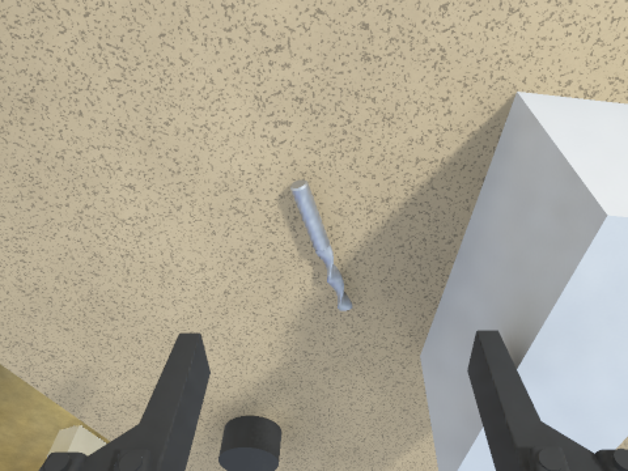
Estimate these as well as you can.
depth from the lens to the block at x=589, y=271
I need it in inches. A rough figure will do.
4 inches

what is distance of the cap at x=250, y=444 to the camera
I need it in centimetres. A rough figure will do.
25 centimetres

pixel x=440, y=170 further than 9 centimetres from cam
Yep

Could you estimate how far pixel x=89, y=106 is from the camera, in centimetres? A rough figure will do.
15 centimetres

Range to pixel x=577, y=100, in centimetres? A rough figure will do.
14 centimetres

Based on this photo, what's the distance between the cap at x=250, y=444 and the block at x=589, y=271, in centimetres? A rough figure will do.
20 centimetres

